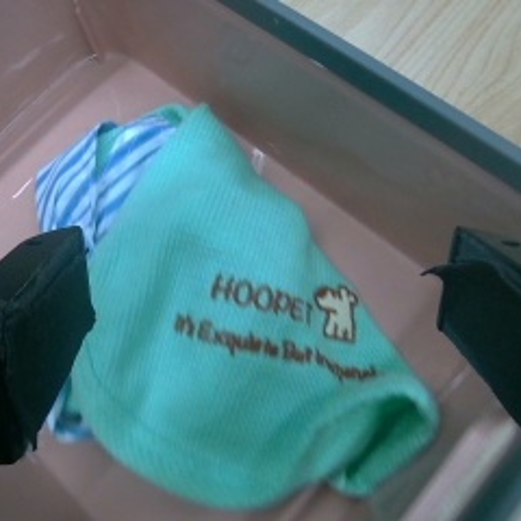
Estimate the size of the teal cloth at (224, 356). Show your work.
Actual size ≈ 15.0 cm
Edges: (111, 231), (350, 494)
Size in pixels = √((350 − 111)² + (494 − 231)²) = 355 px
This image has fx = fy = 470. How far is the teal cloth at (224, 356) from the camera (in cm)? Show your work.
Distance from the camera = focal length × actual size / size in pixels = 470 × 15.0 / 355 = 19.9 cm
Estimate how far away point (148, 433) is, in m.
0.187
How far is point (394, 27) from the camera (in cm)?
26.1
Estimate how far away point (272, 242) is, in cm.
21.3
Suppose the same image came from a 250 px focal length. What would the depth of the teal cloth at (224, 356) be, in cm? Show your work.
Distance from the camera = focal length × actual size / size in pixels = 250 × 15.0 / 355 = 10.6 cm
